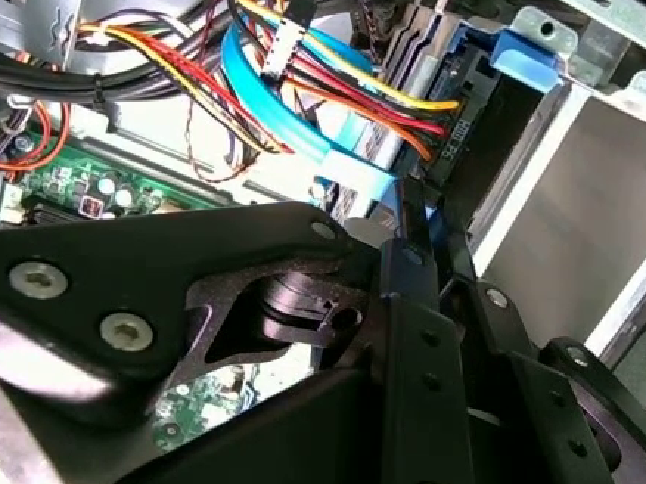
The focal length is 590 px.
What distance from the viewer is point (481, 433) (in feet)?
0.287

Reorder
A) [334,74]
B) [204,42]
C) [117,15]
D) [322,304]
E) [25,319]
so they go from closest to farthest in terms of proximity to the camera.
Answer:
[25,319]
[322,304]
[334,74]
[204,42]
[117,15]

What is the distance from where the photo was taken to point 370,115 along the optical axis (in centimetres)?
14.6

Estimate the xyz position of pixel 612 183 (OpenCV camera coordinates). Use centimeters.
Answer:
(11.6, -2.3, 22.4)

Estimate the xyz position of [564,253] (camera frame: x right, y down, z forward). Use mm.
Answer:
(105, 5, 245)

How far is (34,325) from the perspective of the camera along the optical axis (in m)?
0.068

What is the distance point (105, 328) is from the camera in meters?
0.072

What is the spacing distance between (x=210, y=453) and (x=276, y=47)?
0.100 meters

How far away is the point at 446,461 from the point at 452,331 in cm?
3.0

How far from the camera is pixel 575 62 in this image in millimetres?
148

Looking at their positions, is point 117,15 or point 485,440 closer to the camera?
point 485,440

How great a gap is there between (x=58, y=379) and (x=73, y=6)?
0.689 ft

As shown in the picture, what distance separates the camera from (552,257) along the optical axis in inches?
10.00

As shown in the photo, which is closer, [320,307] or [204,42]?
[320,307]

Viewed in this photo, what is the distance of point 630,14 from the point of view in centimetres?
13.0

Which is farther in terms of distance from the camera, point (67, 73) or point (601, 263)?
point (67, 73)

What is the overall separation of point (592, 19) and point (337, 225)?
0.299 ft

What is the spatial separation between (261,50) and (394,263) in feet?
0.229

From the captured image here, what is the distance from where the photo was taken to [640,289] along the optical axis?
159 millimetres

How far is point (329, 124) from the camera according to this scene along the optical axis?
0.916 ft

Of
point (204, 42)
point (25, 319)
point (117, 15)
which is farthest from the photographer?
point (117, 15)

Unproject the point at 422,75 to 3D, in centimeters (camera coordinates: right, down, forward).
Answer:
(2.7, -4.5, 15.8)
